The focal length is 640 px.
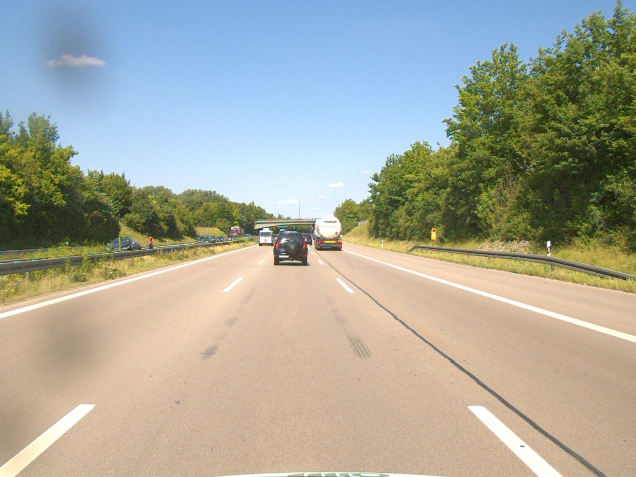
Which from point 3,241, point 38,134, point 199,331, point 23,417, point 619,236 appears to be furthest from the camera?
point 38,134

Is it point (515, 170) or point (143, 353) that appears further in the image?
point (515, 170)

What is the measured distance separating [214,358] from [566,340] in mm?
5248

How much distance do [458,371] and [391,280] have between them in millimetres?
15045

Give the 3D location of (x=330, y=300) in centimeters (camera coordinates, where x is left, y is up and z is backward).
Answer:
(-29, -141, -1539)

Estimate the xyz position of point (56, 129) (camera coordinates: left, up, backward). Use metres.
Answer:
(31.52, 12.50, -76.64)

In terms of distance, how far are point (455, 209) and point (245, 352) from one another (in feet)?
161

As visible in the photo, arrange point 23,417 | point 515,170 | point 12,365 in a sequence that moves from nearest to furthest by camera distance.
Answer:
point 23,417
point 12,365
point 515,170

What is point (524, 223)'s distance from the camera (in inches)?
1547

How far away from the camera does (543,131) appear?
38504 millimetres

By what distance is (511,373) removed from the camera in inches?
291

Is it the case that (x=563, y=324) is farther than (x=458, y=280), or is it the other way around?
(x=458, y=280)

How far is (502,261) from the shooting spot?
1221 inches

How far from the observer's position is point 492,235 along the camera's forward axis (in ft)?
147

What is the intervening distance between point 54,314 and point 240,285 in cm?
788

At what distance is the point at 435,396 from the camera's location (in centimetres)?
624

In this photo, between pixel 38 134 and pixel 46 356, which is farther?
pixel 38 134

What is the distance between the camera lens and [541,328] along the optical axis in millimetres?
10922

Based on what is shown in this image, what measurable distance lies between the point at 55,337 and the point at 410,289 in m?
11.3

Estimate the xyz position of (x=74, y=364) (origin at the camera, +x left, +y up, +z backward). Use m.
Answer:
(2.92, -1.44, -7.63)

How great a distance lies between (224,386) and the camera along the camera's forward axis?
6618 mm

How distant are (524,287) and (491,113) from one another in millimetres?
33776

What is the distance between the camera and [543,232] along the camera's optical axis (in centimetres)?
3687
